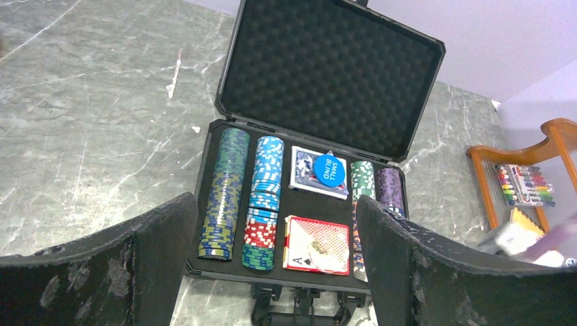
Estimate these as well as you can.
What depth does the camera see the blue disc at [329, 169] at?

~422 millimetres

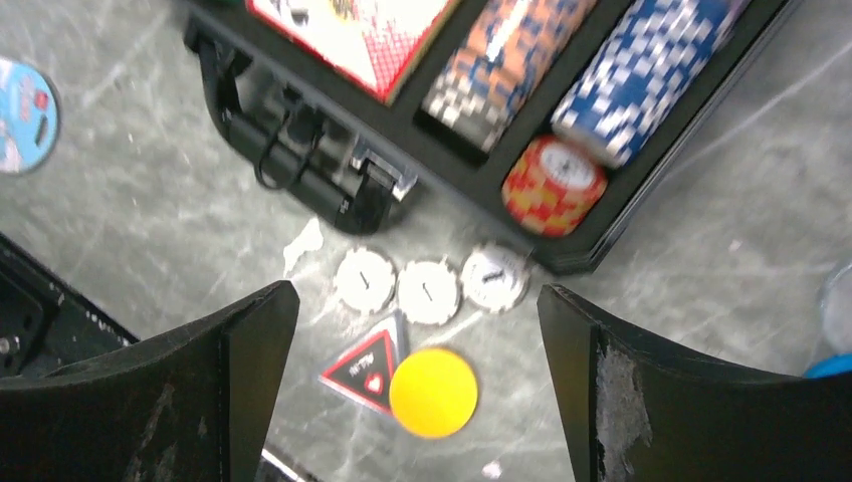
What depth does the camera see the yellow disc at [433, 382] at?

~252 millimetres

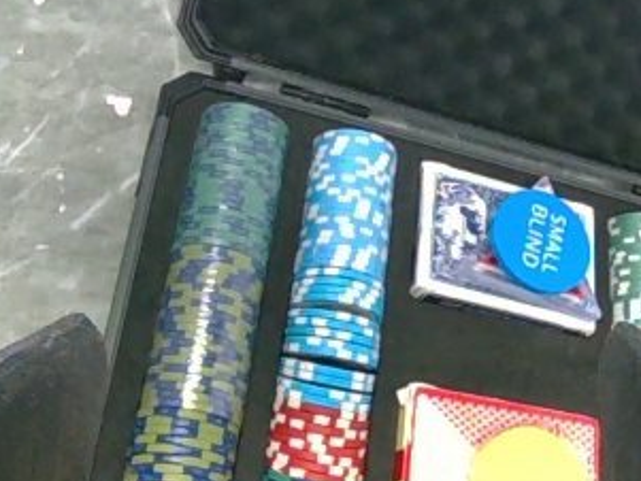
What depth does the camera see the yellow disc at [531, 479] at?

~364 millimetres

